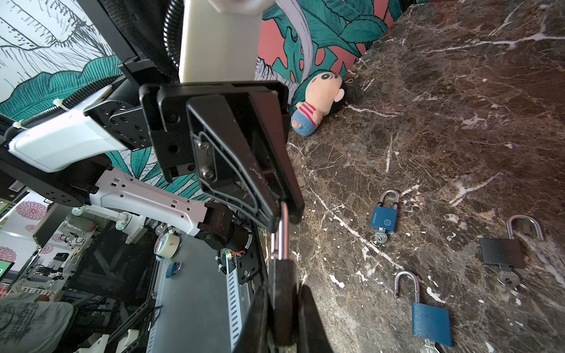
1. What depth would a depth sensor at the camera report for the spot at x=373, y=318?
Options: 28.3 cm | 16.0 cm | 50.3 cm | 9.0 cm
28.3 cm
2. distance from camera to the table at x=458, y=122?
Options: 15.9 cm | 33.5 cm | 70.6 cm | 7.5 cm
33.5 cm
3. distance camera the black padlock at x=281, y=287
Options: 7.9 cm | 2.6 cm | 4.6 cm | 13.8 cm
7.9 cm
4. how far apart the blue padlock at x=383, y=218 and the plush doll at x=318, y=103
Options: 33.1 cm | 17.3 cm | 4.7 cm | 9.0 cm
33.1 cm
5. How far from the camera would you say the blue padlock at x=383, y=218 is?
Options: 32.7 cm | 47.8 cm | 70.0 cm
32.7 cm
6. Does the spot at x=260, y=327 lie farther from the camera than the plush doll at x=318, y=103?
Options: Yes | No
No
